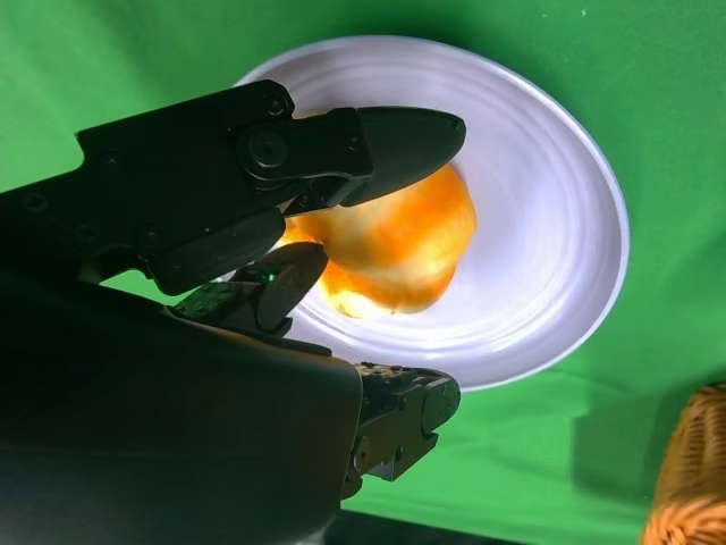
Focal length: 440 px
Q: How much farther than the surface at (490, 164) is the surface at (702, 341) from the camera, in centimeters? A rough figure will do. Tell me briefly.
A: Relative to the surface at (490, 164), the surface at (702, 341) is further back by 3 centimeters.
Q: camera to the surface at (659, 134) distance pls
In centimeters, please. A rough figure will do. Tell me briefly.
A: The surface at (659, 134) has a depth from the camera of 16 centimeters.
Q: The surface at (412, 317) — depth, in centimeters? A rough figure will do. Tell me briefly.
A: The camera is separated from the surface at (412, 317) by 23 centimeters.
Q: What depth would a depth sensor at the camera report for the surface at (326, 42), in centimeters? A rough figure will do. Tell me briefly.
A: The surface at (326, 42) is at a depth of 15 centimeters.
